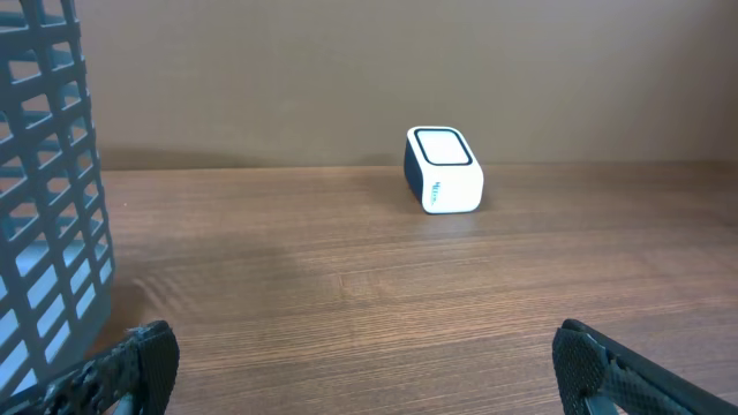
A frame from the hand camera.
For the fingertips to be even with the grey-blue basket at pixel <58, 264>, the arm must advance 0.117m.
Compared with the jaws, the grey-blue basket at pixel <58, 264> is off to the left.
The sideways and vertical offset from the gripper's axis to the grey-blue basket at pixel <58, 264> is 0.190m to the left and 0.058m down.
